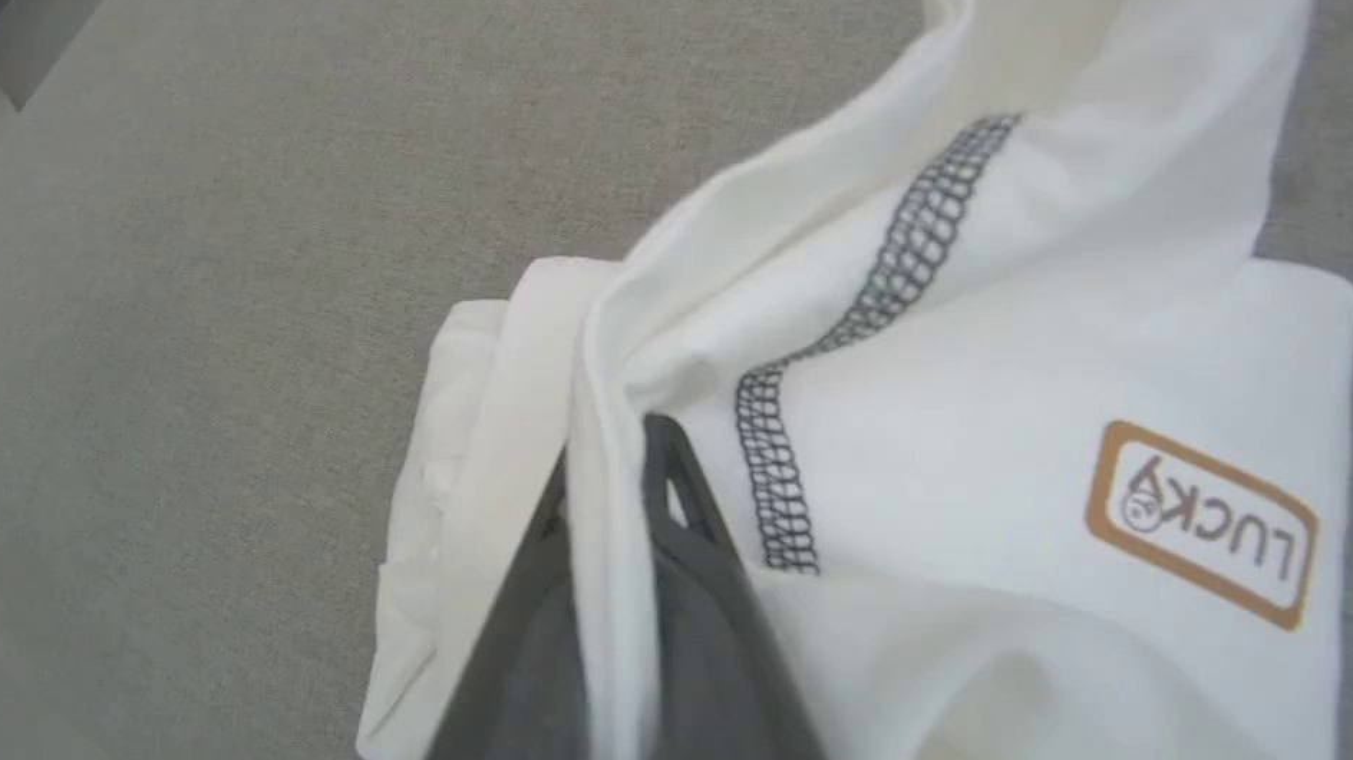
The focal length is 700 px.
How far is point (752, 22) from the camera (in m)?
0.229
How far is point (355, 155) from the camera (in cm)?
27.9
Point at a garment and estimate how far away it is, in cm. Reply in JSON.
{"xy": [960, 329], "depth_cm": 14.1}
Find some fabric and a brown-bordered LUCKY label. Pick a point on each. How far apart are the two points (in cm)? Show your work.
Fabric: pixel (551, 27), depth ≈ 26.3 cm
Brown-bordered LUCKY label: pixel (1182, 511), depth ≈ 13.2 cm
Offset in the image plane ≈ 20.3 cm
Depth offset = 26.3 - 13.2 = 13.1 cm
Distance = √(offset in the image plane² + depth offset²) = √(20.3² + 13.1²) = 24.2 cm
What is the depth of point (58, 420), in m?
0.296
